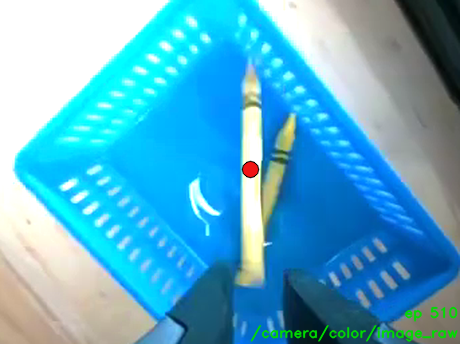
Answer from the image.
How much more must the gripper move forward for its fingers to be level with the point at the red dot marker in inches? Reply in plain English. About 4.0 in, forward only.
